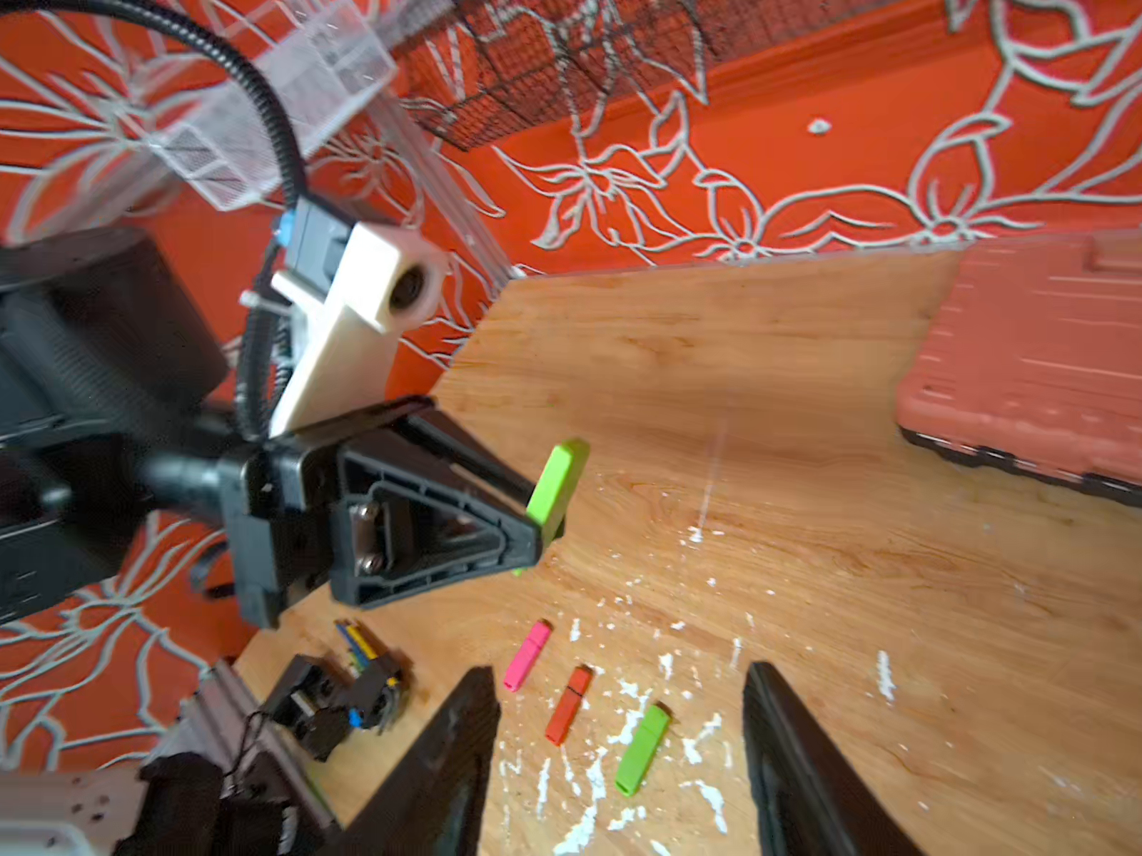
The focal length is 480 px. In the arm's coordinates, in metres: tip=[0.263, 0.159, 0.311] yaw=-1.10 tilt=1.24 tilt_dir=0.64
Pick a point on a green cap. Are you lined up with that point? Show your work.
Green cap: at (652, 726)
Where the gripper would land if lowered vertically: (839, 820)
Gap right in the picture ≈ -0.119 m
Gap up in the picture ≈ 0.056 m
Picture right, in the arm's axes = (cos(yaw), sin(yaw)) = (cos(-1.10), sin(-1.10)) = (0.454, -0.891)
Picture up, in the arm's axes = (-sin(yaw), cos(yaw)) = (0.891, 0.454)
Move = gap right · picture right + gap up · picture up = -0.119 · (0.454, -0.891) + 0.056 · (0.891, 0.454) = (-0.004, 0.131) m
Target = tip + move = (0.263, 0.159) + (-0.004, 0.131) = (0.259, 0.290) m
Distance to move = √((-0.004)² + 0.131²) = 0.131 m
Lined up (within 0.02 m)? 0.131 ≥ 0.02, so no
